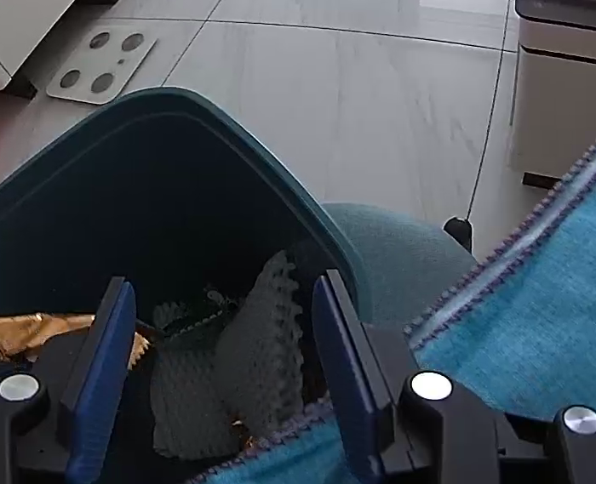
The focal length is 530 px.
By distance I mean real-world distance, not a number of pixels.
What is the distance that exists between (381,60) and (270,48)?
277 mm

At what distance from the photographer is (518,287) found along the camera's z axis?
11.6 cm

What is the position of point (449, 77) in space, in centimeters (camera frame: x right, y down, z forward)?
(32.7, -33.4, 103.8)

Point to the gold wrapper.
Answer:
(13, 330)

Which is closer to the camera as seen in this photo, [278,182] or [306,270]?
[278,182]

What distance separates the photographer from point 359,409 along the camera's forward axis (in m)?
0.09

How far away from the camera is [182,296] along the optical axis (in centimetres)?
35.1

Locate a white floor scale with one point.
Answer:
(102, 66)

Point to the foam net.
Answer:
(217, 381)

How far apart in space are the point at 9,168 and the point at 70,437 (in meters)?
1.35

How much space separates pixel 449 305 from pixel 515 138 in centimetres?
70.5

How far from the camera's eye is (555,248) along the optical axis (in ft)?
0.38

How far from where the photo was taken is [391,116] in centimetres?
102.2

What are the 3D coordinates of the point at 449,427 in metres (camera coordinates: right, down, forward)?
(0.024, 0.029, 0.076)

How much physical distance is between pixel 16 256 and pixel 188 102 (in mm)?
127

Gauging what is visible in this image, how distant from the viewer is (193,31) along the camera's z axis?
1.29 m

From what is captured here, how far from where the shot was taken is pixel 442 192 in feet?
3.01

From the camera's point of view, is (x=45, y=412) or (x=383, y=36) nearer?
(x=45, y=412)

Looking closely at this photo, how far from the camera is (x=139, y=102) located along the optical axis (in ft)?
0.79

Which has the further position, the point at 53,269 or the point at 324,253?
the point at 53,269
